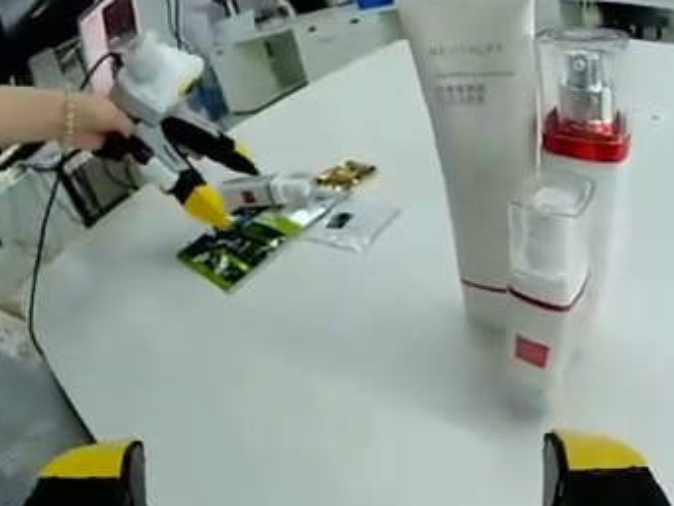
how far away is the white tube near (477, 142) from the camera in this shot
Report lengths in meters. The white tube near (477, 142) sits about 0.175 m away.
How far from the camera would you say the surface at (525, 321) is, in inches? 6.0 in.
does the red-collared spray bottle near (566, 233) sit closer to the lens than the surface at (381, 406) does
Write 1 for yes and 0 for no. 1
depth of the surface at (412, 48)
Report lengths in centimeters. It's about 16.9 cm away.
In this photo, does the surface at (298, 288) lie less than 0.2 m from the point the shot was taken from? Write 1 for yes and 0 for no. 0
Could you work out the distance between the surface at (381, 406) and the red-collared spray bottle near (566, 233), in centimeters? Straight line: 14.2 cm.
